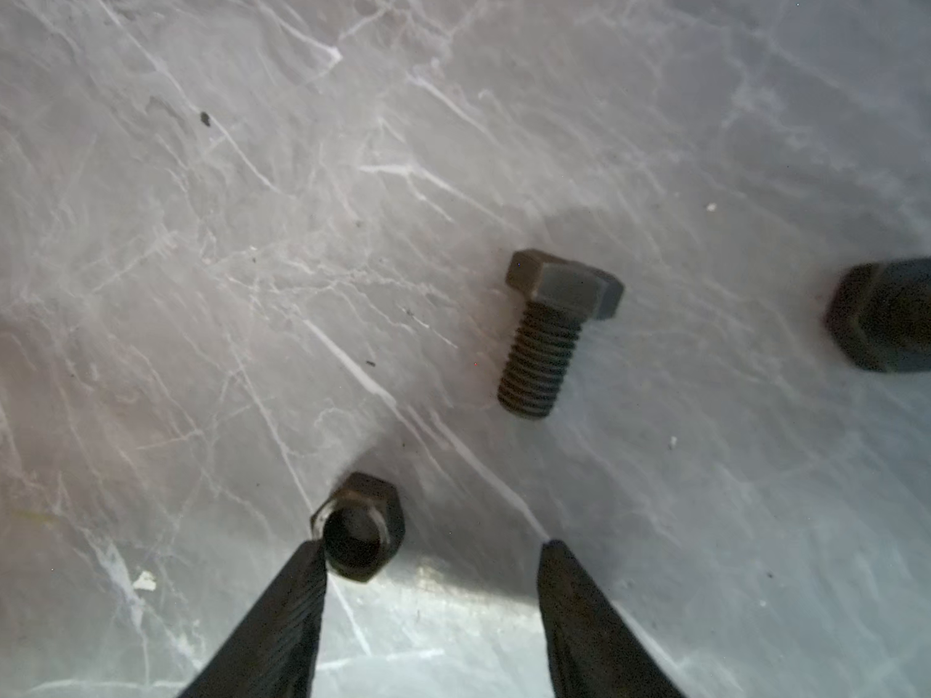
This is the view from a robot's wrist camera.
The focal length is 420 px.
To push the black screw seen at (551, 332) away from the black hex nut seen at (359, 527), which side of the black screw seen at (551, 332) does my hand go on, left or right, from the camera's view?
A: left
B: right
A
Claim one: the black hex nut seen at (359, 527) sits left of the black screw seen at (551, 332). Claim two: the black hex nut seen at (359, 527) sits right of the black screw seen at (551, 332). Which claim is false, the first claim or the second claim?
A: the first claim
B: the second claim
B
